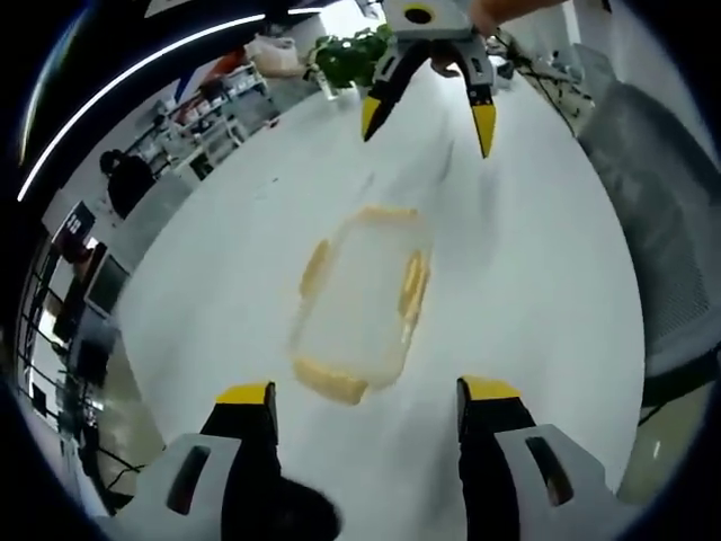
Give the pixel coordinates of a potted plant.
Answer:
(344, 59)

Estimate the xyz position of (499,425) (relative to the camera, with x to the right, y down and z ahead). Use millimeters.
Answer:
(46, 53, 60)

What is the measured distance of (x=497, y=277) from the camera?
0.643 feet

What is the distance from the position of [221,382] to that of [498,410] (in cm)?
27.8

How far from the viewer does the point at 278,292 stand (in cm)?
27.1

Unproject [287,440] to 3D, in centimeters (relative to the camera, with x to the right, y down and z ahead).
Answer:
(-7.0, 15.0, 16.6)

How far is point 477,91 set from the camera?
15.5 centimetres

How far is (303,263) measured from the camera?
0.932ft

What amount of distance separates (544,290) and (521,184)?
0.519ft

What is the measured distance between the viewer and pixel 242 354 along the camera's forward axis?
235mm

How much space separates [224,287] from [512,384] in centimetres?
37.0

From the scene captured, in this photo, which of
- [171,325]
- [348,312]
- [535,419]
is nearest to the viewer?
[535,419]

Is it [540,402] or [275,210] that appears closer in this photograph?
[540,402]

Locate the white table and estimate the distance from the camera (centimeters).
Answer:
[530, 282], 18.1 centimeters

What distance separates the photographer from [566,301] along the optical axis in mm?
158

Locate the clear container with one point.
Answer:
[358, 295]

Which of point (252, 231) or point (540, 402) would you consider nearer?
point (540, 402)

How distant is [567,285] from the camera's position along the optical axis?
0.16 m

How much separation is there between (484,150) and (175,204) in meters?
1.14

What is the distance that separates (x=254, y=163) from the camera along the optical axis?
24.34 inches
